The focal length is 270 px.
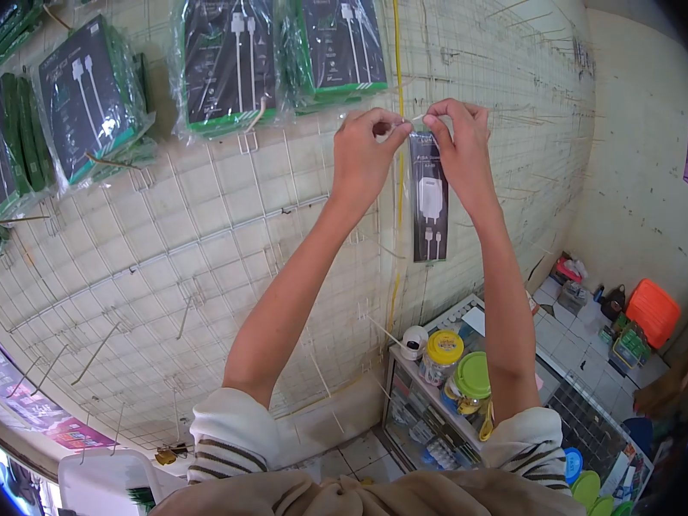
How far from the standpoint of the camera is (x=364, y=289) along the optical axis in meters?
0.68

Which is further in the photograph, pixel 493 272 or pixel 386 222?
pixel 386 222

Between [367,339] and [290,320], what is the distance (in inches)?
25.04

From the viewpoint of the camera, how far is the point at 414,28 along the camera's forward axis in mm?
366

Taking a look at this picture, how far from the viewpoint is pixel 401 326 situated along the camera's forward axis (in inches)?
35.07

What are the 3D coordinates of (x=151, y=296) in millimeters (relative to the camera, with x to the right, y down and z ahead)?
(-348, 73, 384)

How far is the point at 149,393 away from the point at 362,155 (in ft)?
2.37

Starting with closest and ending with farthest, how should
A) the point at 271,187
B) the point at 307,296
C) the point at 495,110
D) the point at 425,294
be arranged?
the point at 307,296 < the point at 271,187 < the point at 495,110 < the point at 425,294

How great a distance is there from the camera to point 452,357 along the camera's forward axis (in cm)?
60.5

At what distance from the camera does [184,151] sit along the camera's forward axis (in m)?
0.31

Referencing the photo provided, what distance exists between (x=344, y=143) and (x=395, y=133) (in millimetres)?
59

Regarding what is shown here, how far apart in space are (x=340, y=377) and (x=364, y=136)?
837 millimetres

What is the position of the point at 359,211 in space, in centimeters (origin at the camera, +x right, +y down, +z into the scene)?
(1.4, -4.2, 23.5)

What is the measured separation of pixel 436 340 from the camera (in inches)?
24.58

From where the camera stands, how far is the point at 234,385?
0.23 metres

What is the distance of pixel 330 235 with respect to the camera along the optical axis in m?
0.23

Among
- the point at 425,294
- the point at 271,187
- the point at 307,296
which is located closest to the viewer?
the point at 307,296

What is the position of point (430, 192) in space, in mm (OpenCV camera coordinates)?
(101, -76, 291)

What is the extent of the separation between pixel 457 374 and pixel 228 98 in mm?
686

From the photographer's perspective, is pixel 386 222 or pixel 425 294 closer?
pixel 386 222

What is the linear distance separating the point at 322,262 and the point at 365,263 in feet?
1.28

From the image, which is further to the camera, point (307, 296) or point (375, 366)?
point (375, 366)

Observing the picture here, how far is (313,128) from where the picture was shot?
1.342ft
